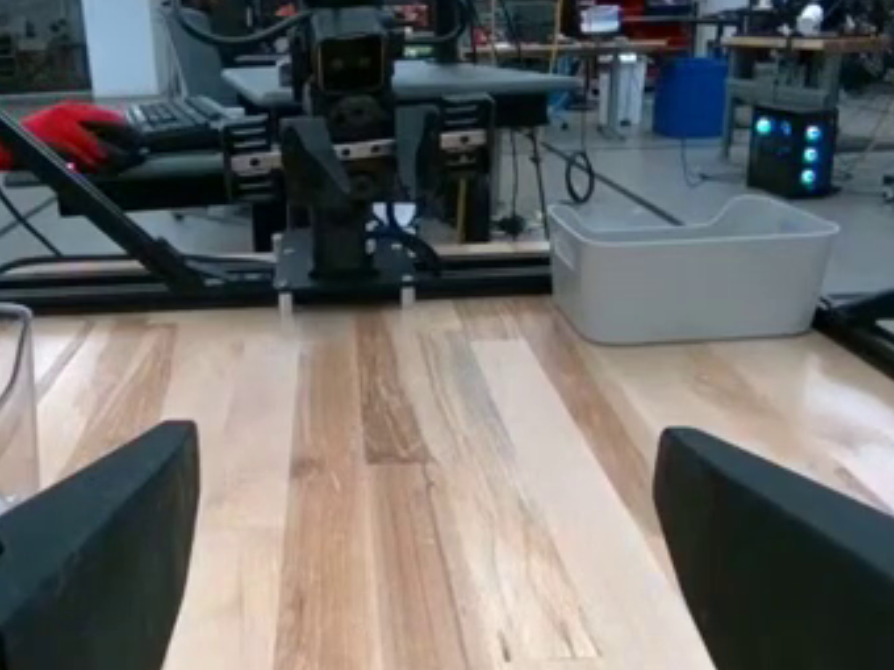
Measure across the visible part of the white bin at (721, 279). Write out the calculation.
True size ≈ 19.9 cm
Edge pixels: (552, 277), (825, 262)
Apparent size = √((825 − 552)² + (277 − 262)²) = 273 px
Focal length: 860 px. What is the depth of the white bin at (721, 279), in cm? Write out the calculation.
Depth = focal length × true size ÷ apparent size = 860 × 19.9 ÷ 273 = 62.7 cm
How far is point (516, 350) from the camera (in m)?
0.639
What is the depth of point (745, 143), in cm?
523.2
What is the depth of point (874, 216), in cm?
439.2
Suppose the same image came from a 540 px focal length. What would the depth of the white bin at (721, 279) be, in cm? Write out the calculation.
Depth = focal length × true size ÷ apparent size = 540 × 19.9 ÷ 273 = 39.4 cm
